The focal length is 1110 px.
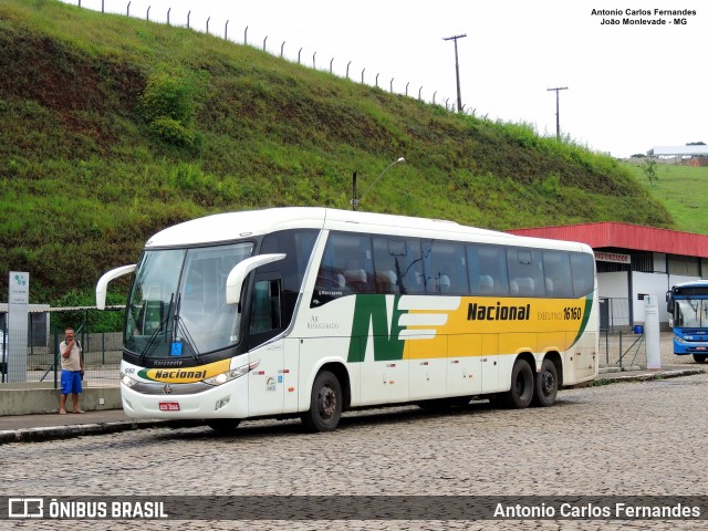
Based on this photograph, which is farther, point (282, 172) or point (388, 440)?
point (282, 172)

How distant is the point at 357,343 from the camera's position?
18.8m

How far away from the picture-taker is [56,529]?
29.7 feet

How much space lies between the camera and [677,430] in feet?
56.0

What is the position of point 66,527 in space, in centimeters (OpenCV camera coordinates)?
(-236, 215, 914)

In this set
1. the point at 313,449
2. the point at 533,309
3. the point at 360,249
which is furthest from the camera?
the point at 533,309

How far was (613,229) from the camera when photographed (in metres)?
60.8

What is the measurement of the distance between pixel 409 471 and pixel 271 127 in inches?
2699

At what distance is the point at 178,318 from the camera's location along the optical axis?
16828mm

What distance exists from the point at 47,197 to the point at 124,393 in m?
39.9

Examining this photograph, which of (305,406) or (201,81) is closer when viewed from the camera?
(305,406)

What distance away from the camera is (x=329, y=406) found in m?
18.0

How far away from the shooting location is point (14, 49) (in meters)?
67.8

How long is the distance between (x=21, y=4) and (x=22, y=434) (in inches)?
2597

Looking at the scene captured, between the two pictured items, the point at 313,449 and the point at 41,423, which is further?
the point at 41,423

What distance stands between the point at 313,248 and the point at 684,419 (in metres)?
7.04

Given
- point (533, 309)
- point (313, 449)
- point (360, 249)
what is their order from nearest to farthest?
point (313, 449) → point (360, 249) → point (533, 309)

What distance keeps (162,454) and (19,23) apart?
205 ft

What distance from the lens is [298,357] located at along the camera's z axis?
17.4 m

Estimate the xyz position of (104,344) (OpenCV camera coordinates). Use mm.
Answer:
(-8952, 2839, 39844)

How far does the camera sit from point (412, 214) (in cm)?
7606

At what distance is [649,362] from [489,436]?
23102 mm

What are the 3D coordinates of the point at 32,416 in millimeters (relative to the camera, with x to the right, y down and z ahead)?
(-6192, 2909, 21391)
